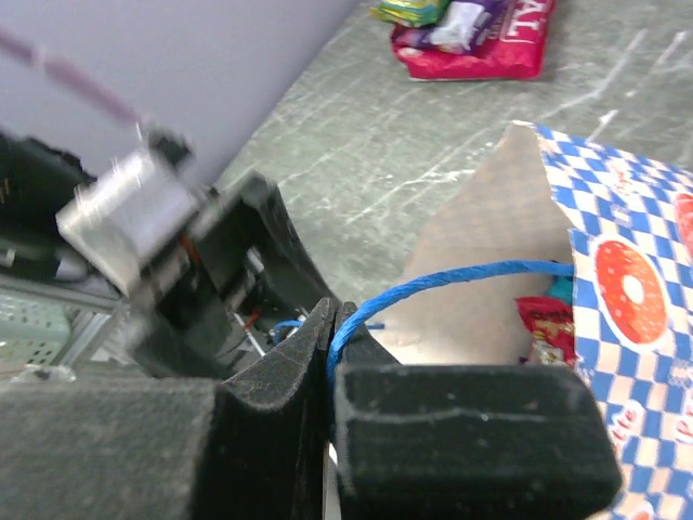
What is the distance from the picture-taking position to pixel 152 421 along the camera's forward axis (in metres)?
0.04

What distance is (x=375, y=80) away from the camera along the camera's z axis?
69.1 cm

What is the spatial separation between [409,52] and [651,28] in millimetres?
297

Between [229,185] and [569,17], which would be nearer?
[569,17]

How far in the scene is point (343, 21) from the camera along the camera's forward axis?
801mm

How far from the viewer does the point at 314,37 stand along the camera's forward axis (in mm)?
793

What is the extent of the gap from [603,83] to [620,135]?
0.08 meters

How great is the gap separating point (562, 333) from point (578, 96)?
1.022 ft

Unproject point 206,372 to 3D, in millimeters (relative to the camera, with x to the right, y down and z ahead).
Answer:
(-80, 62, 229)

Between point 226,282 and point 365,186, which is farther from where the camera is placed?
point 365,186

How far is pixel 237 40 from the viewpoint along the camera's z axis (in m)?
0.71

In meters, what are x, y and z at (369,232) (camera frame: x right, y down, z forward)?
(0.021, -0.035, 0.605)

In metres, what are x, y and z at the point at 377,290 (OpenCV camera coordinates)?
(0.030, 0.045, 0.569)

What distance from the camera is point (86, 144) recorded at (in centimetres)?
66.3

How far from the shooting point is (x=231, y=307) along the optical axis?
287mm

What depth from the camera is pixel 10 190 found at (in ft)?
0.65

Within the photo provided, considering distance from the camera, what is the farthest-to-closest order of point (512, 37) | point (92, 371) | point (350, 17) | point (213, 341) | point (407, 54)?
point (92, 371)
point (350, 17)
point (407, 54)
point (512, 37)
point (213, 341)

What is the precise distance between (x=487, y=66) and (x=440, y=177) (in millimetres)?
155

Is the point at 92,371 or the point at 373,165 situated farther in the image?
the point at 92,371

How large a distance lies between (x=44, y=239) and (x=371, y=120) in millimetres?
526

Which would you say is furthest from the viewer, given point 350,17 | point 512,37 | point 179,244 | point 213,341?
point 350,17

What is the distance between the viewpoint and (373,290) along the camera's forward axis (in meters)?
0.57

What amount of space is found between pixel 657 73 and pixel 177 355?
0.58 m
